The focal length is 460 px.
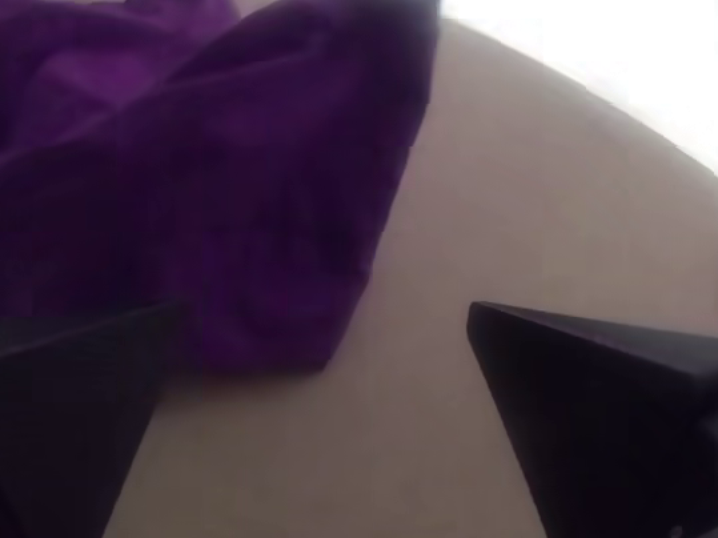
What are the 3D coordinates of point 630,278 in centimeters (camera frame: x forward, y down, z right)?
(26.8, 1.3, 18.1)

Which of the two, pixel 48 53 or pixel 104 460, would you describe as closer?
pixel 104 460

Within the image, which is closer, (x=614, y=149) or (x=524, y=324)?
(x=524, y=324)

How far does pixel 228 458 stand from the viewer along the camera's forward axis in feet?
0.650

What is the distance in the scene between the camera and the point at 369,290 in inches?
9.50

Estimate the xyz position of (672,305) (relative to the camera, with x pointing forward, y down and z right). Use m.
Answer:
(0.265, 0.034, 0.217)

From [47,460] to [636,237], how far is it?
336mm

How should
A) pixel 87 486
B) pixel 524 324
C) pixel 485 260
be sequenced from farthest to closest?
pixel 485 260
pixel 524 324
pixel 87 486

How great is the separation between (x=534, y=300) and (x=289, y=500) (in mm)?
170

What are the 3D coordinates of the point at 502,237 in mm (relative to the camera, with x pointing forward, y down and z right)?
(266, -17, 86)

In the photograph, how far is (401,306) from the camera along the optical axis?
0.241 meters

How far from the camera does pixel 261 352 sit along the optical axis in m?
0.209

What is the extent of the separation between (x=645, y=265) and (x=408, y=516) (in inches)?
8.73

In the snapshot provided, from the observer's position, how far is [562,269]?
264mm

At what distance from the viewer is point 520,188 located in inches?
11.13

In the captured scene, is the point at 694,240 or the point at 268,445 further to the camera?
the point at 694,240

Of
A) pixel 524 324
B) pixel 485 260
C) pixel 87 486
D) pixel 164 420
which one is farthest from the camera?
pixel 485 260

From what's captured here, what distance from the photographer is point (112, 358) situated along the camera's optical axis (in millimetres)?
73

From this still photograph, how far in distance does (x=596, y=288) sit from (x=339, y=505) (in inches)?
7.68

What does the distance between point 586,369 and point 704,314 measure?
295mm

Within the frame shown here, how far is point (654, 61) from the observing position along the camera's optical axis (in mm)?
389

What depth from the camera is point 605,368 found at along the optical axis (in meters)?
0.062

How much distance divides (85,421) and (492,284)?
22.4cm
